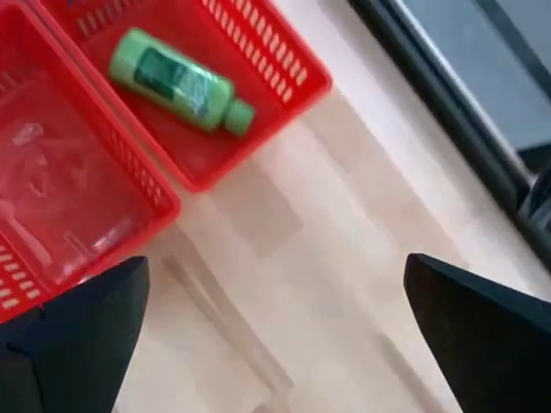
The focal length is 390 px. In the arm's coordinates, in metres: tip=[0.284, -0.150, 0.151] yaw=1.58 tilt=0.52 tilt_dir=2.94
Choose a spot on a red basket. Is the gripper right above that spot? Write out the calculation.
Red basket: at (24, 188)
Spot straight below the gripper: (237, 272)
Offset right in the image ≈ -0.141 m
Offset up in the image ≈ 0.053 m
Image right, in the arm's axes = (cos(yaw), sin(yaw)) = (cos(1.58), sin(1.58)) = (-0.009, 1.000)
Image up, in the arm's axes = (-sin(yaw), cos(yaw)) = (-1.000, -0.009)
Move = offset right * image right + offset up * image up = -0.141 * (-0.009, 1.000) + 0.053 * (-1.000, -0.009) = (-0.052, -0.141) m
Goal = tip + move = (0.284, -0.150) + (-0.052, -0.141) = (0.232, -0.291) m
Distance to move = sqrt((-0.052)^2 + (-0.141)^2) = 0.150 m
Lined up (within 0.02 m)? 0.150 >= 0.02, so no
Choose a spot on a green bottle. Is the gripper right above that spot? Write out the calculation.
Green bottle: at (150, 66)
Spot straight below the gripper: (237, 272)
Offset right in the image ≈ -0.060 m
Offset up in the image ≈ 0.129 m
Image right, in the arm's axes = (cos(yaw), sin(yaw)) = (cos(1.58), sin(1.58)) = (-0.009, 1.000)
Image up, in the arm's axes = (-sin(yaw), cos(yaw)) = (-1.000, -0.009)
Move = offset right * image right + offset up * image up = -0.060 * (-0.009, 1.000) + 0.129 * (-1.000, -0.009) = (-0.128, -0.061) m
Goal = tip + move = (0.284, -0.150) + (-0.128, -0.061) = (0.156, -0.211) m
Distance to move = sqrt((-0.128)^2 + (-0.061)^2) = 0.142 m
Lined up (within 0.02 m)? 0.142 >= 0.02, so no
